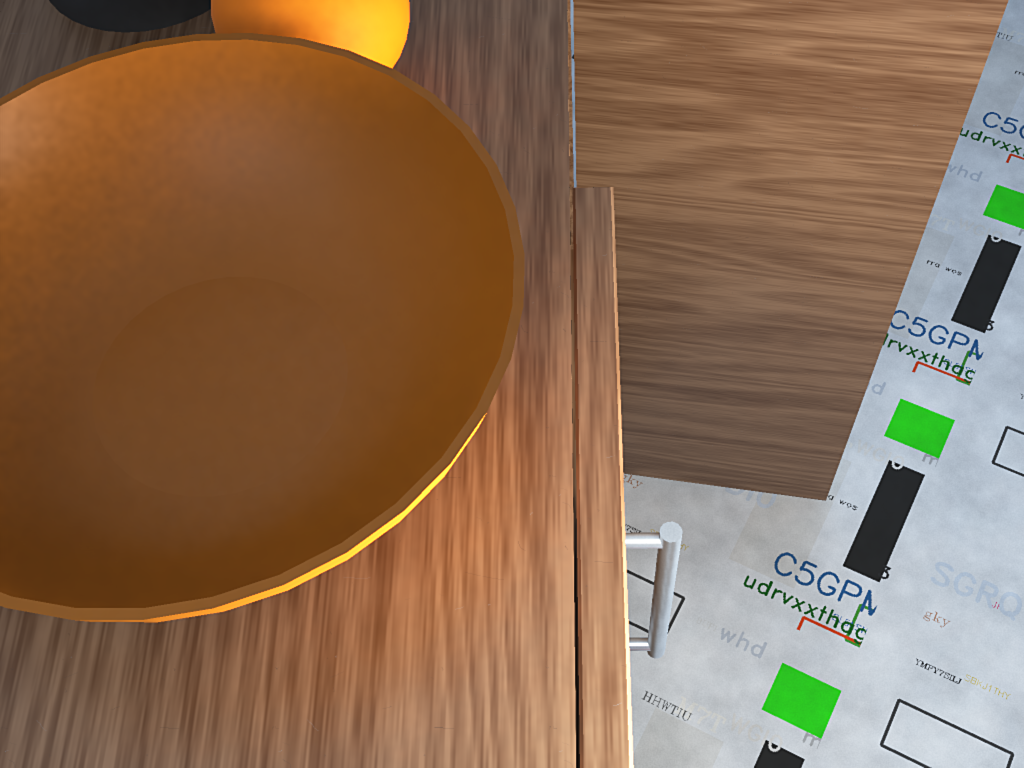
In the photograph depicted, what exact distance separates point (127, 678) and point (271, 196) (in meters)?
0.161

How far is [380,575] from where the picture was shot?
361mm

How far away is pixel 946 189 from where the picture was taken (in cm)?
119.6

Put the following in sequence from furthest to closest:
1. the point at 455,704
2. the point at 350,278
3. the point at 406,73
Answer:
1. the point at 406,73
2. the point at 350,278
3. the point at 455,704

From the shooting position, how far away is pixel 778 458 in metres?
0.987

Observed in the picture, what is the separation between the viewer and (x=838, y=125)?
26.27 inches

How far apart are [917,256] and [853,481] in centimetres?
24.5

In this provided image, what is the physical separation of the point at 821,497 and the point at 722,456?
0.320 ft

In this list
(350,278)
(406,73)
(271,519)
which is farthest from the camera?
(406,73)

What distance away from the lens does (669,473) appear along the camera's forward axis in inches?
41.02

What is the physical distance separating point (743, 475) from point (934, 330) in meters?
0.242

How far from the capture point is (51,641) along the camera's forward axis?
0.356 m

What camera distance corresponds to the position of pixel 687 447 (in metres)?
0.998

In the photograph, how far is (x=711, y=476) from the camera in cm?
103.3

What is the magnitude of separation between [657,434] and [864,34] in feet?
1.427

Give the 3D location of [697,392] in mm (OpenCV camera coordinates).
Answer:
(136, 6, 924)

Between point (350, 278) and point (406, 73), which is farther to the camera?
point (406, 73)

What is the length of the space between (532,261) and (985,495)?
2.416 ft

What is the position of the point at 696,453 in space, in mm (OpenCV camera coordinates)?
(147, 55, 1004)

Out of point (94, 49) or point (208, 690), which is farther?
point (94, 49)

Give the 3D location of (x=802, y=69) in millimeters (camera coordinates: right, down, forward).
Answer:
(147, -159, 638)

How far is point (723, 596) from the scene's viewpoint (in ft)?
3.279
